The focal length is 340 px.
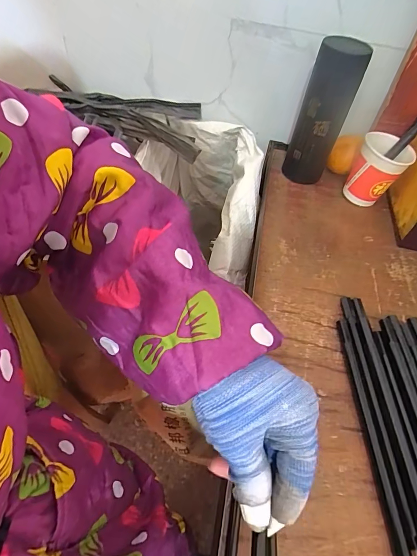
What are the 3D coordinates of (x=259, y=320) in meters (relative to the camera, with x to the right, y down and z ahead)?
(0.033, 0.027, 0.217)

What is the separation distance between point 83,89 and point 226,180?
283 millimetres

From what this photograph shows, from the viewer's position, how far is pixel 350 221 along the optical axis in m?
0.497

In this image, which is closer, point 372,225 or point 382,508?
point 382,508

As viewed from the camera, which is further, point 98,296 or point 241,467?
point 98,296

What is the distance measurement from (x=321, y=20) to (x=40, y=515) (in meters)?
0.859

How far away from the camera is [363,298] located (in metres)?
0.407

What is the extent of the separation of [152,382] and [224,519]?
0.133m

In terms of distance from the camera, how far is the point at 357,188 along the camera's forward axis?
505 mm

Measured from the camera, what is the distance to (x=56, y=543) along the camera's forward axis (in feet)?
0.920

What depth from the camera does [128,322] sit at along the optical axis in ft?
0.770

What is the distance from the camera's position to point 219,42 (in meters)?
0.527

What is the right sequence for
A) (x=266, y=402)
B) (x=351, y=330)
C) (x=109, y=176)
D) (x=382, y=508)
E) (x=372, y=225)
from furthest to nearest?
(x=372, y=225)
(x=351, y=330)
(x=382, y=508)
(x=109, y=176)
(x=266, y=402)

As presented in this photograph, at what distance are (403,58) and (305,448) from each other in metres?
0.535

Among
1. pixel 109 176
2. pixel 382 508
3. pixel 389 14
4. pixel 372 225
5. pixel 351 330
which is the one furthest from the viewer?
pixel 389 14

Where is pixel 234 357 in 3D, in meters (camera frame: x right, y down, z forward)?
(0.015, 0.046, 0.195)

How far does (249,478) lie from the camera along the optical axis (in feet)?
0.633

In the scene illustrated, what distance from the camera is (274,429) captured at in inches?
7.59

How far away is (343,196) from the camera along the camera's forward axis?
0.532 m

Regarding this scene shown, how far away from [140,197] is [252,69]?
1.422 feet

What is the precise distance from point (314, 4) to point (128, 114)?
37.0 cm

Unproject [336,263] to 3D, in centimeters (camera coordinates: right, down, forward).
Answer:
(16.7, -1.9, 43.9)

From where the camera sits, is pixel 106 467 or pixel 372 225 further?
pixel 372 225
